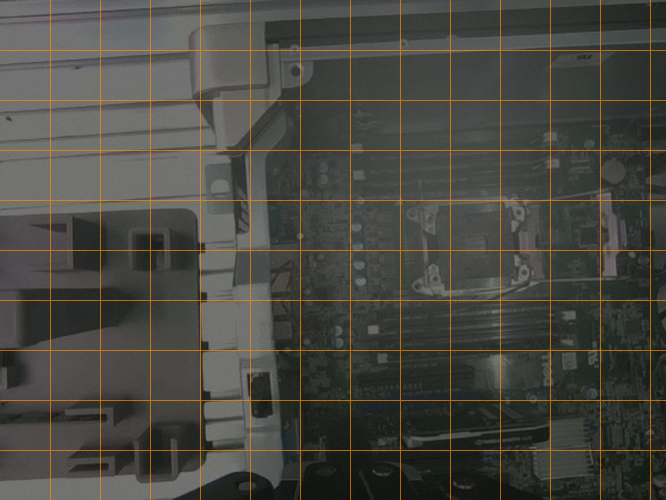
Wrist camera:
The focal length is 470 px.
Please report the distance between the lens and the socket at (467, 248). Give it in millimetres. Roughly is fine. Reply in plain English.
That's 361 mm.
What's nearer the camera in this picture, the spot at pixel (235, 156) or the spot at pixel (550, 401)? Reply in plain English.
Going with the spot at pixel (235, 156).
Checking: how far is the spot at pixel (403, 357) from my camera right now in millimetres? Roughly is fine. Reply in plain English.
It's 354 mm away.
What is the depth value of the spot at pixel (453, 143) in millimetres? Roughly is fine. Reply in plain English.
About 367 mm from the camera.
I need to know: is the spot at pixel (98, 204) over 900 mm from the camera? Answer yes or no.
no
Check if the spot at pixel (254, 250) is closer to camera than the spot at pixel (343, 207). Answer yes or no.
yes
